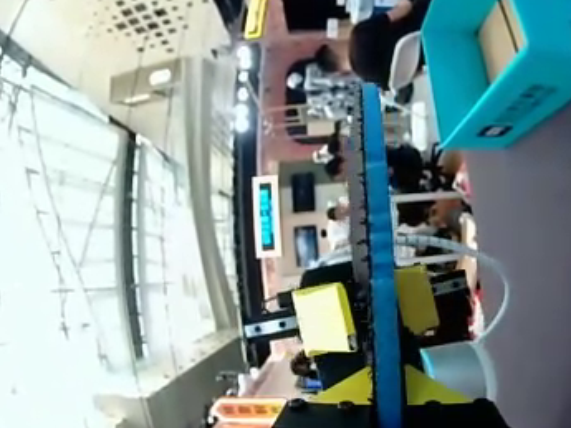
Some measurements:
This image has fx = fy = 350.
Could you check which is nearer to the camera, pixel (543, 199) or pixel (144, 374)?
pixel (543, 199)
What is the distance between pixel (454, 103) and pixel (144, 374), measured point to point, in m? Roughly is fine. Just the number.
6.2
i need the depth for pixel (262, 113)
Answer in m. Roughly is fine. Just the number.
6.5
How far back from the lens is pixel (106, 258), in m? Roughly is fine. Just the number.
5.5
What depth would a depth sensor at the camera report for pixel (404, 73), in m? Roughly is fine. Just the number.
1.7
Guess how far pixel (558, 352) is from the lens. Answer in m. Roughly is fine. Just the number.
0.4
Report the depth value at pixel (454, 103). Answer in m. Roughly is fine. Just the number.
0.6
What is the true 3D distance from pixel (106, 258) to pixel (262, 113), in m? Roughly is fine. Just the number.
3.8
